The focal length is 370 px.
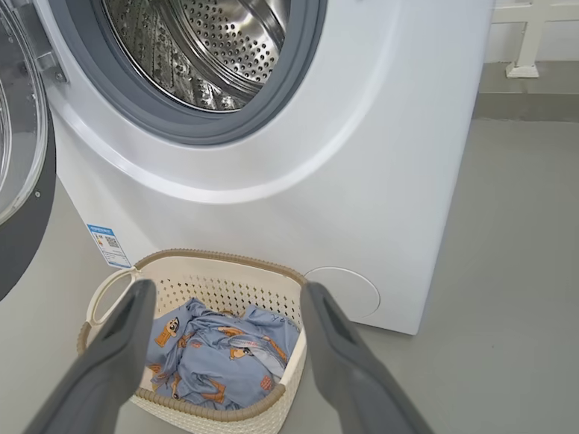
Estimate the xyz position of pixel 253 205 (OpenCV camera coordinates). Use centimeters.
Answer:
(-4.6, -1.4, 46.1)

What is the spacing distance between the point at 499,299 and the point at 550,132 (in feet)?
1.863

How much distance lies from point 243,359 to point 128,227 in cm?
29.4

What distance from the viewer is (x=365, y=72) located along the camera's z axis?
344 mm

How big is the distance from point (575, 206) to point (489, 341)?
36.7 cm

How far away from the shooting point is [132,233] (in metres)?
0.583

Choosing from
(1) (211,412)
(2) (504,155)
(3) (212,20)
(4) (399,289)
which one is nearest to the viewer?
(1) (211,412)

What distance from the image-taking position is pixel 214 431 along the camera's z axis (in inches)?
14.81

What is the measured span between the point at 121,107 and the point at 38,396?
447 mm

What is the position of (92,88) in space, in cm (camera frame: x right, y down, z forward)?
(-25.1, -16.7, 43.8)

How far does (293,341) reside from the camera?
48.8 cm

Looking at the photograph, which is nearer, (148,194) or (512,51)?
(148,194)

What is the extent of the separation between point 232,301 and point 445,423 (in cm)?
30.0

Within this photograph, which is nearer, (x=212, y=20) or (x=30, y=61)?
(x=30, y=61)

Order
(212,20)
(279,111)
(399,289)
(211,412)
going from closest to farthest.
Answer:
(211,412) < (279,111) < (399,289) < (212,20)

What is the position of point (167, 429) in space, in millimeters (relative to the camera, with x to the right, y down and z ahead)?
(-156, 277, 445)

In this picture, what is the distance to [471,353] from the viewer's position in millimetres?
521

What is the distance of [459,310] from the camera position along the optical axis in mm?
575

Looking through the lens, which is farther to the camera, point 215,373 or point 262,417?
point 215,373

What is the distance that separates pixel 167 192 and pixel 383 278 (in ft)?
0.987

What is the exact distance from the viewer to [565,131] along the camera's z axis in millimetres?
956

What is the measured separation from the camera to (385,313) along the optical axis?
0.508 meters

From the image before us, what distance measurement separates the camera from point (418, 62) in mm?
314
